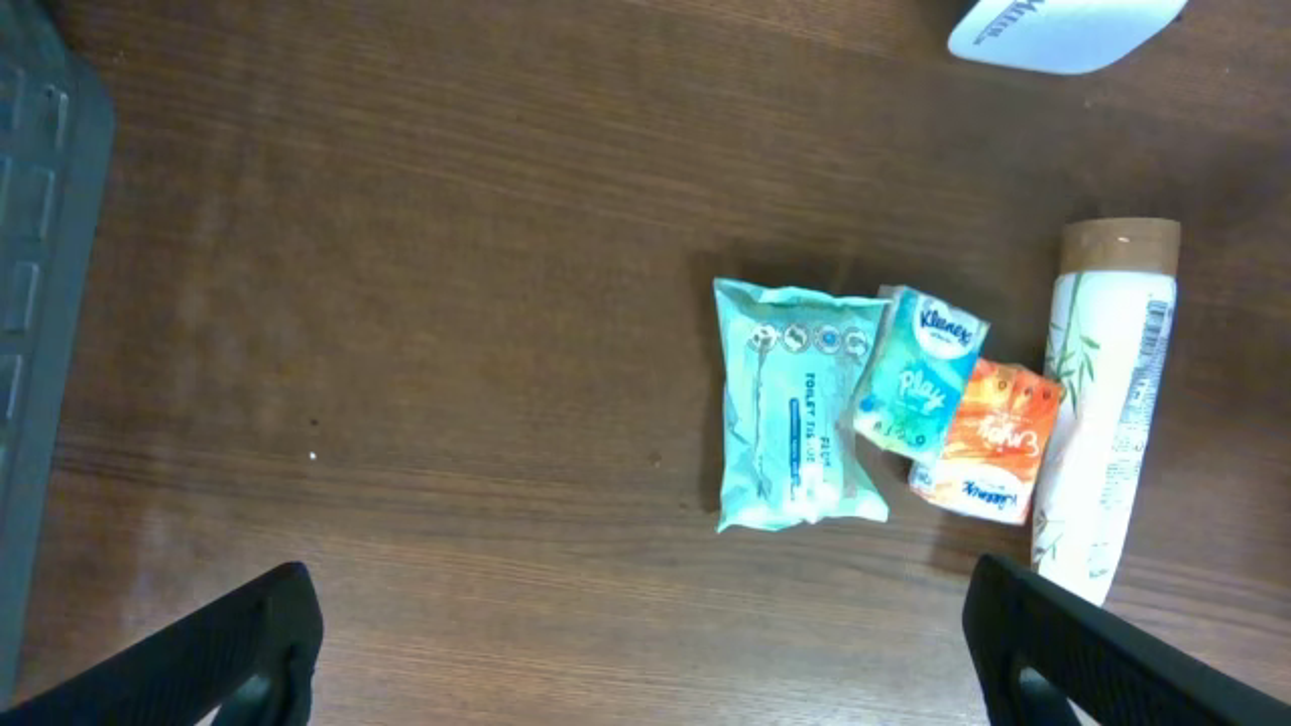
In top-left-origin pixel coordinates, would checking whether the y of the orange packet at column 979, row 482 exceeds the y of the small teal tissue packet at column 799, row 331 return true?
Yes
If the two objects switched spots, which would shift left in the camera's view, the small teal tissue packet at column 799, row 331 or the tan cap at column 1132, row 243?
The tan cap
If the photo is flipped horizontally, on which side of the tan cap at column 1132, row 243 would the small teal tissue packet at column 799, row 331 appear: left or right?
Right
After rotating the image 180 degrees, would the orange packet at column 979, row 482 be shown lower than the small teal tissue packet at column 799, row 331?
No
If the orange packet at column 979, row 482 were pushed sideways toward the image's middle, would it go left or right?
Left
